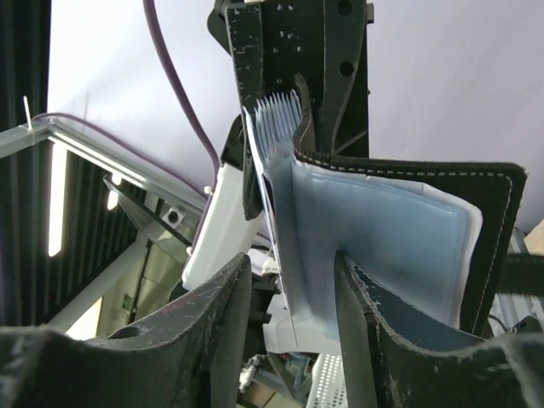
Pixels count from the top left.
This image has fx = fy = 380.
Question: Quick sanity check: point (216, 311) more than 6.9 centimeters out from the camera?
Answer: yes

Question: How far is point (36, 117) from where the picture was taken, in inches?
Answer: ~32.5 inches

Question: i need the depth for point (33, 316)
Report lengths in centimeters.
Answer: ~366.3 centimeters

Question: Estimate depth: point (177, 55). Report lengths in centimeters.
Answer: ~67.6 centimeters

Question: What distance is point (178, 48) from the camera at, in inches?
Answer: ~26.3 inches

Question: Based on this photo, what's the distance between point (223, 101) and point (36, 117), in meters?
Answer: ~0.428 meters

